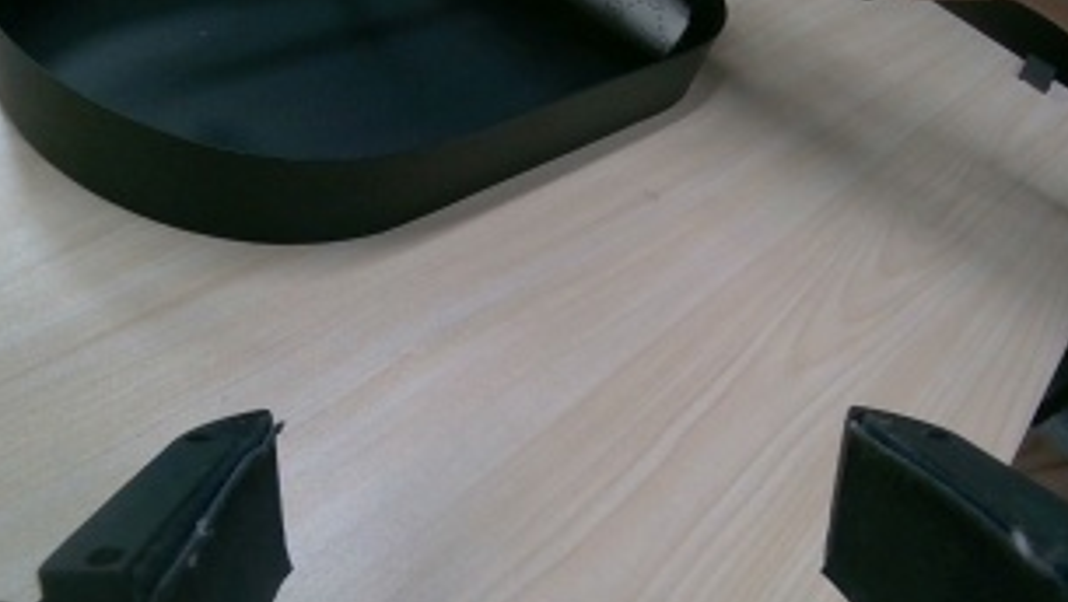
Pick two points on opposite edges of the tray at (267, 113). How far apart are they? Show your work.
True span ≈ 22.1 cm
Opposite edges: (8, 113), (653, 113)
Span in the image = 653 - 8 = 645 px
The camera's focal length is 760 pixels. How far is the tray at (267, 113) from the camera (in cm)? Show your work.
Depth = focal length · true span / span in the image = 760 · 22.1 / 645 = 26.0 cm
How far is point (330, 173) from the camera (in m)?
0.196
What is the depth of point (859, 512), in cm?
9.1
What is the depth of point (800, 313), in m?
0.263
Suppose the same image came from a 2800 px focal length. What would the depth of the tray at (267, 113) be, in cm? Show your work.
Depth = focal length · true span / span in the image = 2800 · 22.1 / 645 = 95.9 cm
